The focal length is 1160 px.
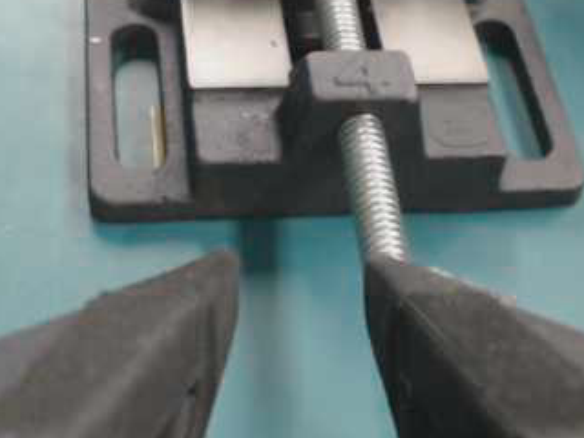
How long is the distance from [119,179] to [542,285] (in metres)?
0.140

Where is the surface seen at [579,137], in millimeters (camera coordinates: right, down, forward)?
(103, -29, 420)

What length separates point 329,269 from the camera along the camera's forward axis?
37.1 centimetres

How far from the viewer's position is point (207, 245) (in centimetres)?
37.2

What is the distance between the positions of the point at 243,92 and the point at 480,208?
0.290 ft

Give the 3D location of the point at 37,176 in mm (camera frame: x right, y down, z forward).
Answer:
(-84, -14, 384)

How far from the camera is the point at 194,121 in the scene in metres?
0.369

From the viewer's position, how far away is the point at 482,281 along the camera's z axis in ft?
1.224

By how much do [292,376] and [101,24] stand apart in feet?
0.513

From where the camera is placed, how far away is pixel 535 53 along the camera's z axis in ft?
1.417

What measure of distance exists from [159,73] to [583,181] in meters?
0.152

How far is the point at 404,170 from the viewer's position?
0.372 m

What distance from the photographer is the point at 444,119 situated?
37.8cm

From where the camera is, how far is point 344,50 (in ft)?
1.207

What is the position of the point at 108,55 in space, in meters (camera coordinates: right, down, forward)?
(-0.065, -0.058, 0.411)

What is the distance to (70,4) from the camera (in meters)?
0.442

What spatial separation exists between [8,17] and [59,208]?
9.8cm

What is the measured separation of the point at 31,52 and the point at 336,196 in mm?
130
